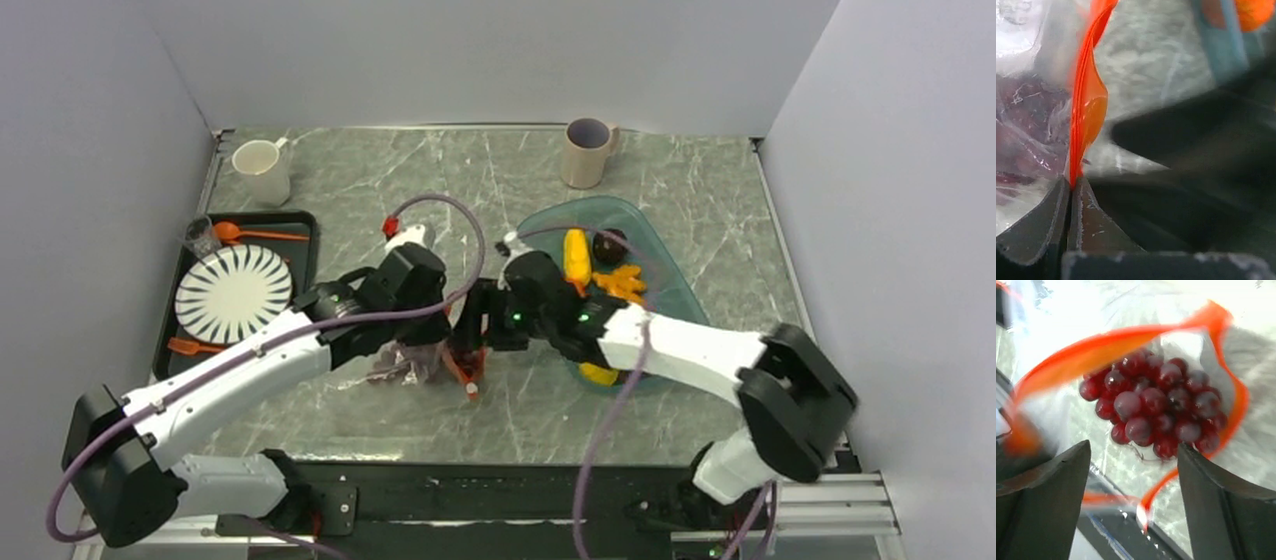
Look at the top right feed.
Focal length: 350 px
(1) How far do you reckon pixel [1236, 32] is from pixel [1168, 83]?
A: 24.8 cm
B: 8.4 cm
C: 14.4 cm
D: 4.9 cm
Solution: B: 8.4 cm
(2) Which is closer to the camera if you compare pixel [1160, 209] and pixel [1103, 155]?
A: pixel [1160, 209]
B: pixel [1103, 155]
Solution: A: pixel [1160, 209]
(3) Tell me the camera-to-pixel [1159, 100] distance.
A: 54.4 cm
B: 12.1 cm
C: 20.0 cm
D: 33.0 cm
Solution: D: 33.0 cm
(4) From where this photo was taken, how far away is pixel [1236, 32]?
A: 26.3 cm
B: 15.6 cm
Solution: A: 26.3 cm
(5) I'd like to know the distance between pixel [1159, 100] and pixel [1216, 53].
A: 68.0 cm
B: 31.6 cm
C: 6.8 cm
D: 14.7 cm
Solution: C: 6.8 cm
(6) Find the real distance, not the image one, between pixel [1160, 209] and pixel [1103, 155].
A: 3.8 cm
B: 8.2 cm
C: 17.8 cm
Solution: C: 17.8 cm
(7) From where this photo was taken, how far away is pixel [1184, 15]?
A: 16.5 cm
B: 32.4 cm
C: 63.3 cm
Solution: B: 32.4 cm
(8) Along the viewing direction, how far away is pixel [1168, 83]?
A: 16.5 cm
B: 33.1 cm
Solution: B: 33.1 cm
